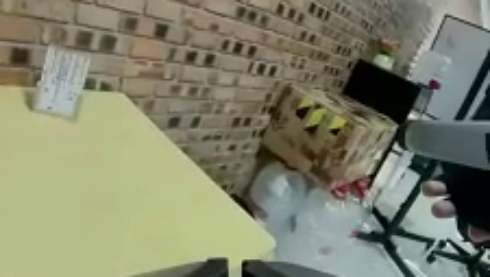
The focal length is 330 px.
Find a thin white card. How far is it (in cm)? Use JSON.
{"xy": [66, 70], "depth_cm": 64.9}
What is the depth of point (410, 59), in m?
2.63
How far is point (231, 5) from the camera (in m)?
1.03
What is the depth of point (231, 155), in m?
1.45
